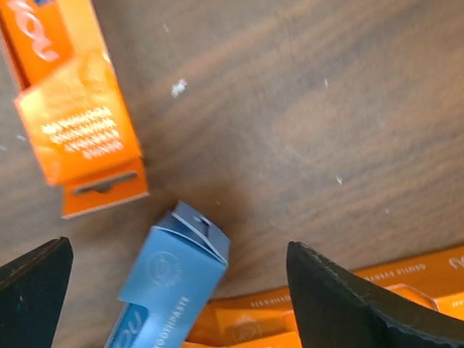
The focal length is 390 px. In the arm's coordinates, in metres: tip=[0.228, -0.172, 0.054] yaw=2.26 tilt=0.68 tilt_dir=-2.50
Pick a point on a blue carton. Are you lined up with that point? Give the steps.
Blue carton: pixel (183, 261)
Going straight down, the gripper lands at: (177, 248)
Gap right in the image ≈ 0.002 m
Gap up in the image ≈ -0.005 m
Image right, in the arm's axes = (cos(yaw), sin(yaw)) = (cos(2.26), sin(2.26)) = (-0.636, 0.772)
Image up, in the arm's axes = (-sin(yaw), cos(yaw)) = (-0.772, -0.636)
Move = gap right × image right + gap up × image up = 0.002 × (-0.636, 0.772) + (-0.005) × (-0.772, -0.636) = (0.003, 0.005) m
Target = tip + move = (0.228, -0.172) + (0.003, 0.005) = (0.231, -0.167) m
Length of the move = √(0.003² + 0.005²) = 0.006 m
Lined up (within 0.02 m)? 0.006 < 0.02, so yes
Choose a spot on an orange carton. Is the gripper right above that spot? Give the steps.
Orange carton: pixel (70, 105)
Going straight down, the gripper lands at: (177, 248)
Gap right in the image ≈ -0.038 m
Gap up in the image ≈ 0.052 m
Image right, in the arm's axes = (cos(yaw), sin(yaw)) = (cos(2.26), sin(2.26)) = (-0.636, 0.772)
Image up, in the arm's axes = (-sin(yaw), cos(yaw)) = (-0.772, -0.636)
Move = gap right × image right + gap up × image up = -0.038 × (-0.636, 0.772) + 0.052 × (-0.772, -0.636) = (-0.016, -0.062) m
Target = tip + move = (0.228, -0.172) + (-0.016, -0.062) = (0.212, -0.234) m
Length of the move = √((-0.016)² + (-0.062)²) = 0.064 m
Lined up (within 0.02 m)? 0.064 ≥ 0.02, so no
